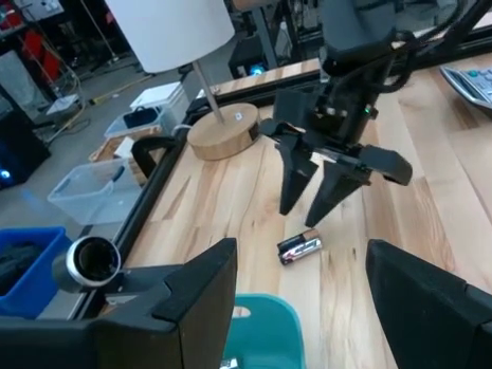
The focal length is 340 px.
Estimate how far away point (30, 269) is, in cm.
174.7
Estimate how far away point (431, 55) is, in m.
0.61
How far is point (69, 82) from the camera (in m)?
4.82
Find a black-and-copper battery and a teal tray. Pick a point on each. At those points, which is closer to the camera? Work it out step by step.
Black-and-copper battery: at (303, 244), depth ~ 38.1 cm
Teal tray: at (265, 343), depth ~ 29.4 cm
Depths: 29.4 < 38.1
Closer: teal tray
